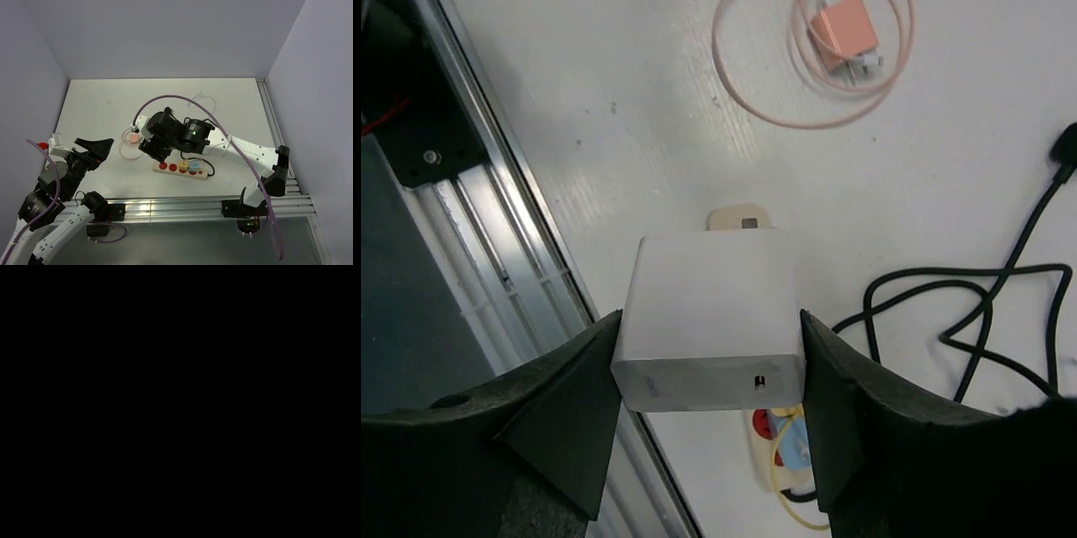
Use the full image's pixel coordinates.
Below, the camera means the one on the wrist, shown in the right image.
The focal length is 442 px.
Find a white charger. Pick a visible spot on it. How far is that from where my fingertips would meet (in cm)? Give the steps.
Where the fingertips would meet: pixel (712, 321), depth ≈ 14.9 cm
White charger: pixel (709, 294), depth ≈ 13.6 cm
Forward = object depth − fingertip depth = 13.6 − 14.9 = -1.3 cm
Right of the fingertips ≈ 0.0 cm
Down from the fingertips ≈ -1.0 cm
Distance = √(forward² + right² + down²) = √((-1.3)² + 0.0² + (-1.0)²) = 1.6 cm
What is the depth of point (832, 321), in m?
0.400
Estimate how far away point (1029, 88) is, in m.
0.391
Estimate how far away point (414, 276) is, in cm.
36.3
